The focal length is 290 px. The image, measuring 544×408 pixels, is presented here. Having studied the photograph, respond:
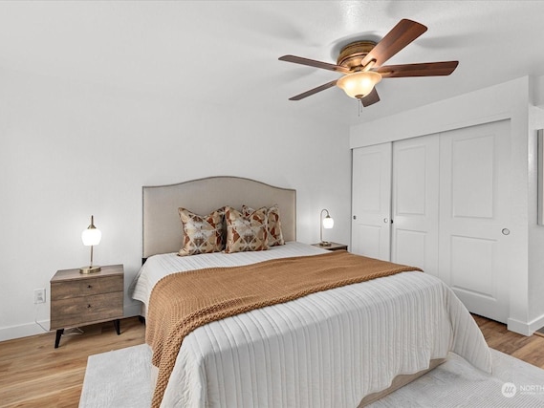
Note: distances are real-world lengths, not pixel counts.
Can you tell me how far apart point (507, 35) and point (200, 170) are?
2900 millimetres

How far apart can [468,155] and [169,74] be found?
316 cm

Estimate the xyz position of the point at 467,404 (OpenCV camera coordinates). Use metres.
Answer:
(1.18, 1.21, 1.75)

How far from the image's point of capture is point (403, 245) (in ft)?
12.5

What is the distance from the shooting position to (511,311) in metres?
2.75

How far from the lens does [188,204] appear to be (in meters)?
3.19

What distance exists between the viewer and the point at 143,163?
305 cm

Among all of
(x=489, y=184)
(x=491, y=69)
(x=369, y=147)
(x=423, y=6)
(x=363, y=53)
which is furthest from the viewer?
(x=369, y=147)

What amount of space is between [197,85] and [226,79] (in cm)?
33

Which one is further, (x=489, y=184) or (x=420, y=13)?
(x=489, y=184)

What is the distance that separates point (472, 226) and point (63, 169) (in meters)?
4.15

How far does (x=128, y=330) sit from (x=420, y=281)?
257cm

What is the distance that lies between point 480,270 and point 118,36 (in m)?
3.90

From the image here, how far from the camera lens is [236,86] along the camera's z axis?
2899 mm

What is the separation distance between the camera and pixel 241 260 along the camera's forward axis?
2.62m

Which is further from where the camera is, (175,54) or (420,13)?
(175,54)

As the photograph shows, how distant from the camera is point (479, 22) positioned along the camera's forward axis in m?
1.84

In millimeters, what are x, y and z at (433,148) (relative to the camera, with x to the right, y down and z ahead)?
(1931, -662, 3469)

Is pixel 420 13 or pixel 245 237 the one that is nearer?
pixel 420 13

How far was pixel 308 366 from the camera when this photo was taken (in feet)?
4.52

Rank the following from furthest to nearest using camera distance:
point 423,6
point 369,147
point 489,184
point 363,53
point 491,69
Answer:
point 369,147 > point 489,184 > point 491,69 > point 363,53 > point 423,6

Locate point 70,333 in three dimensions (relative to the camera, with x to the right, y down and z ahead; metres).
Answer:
(-1.84, 1.18, 2.62)

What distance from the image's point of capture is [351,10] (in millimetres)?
1716
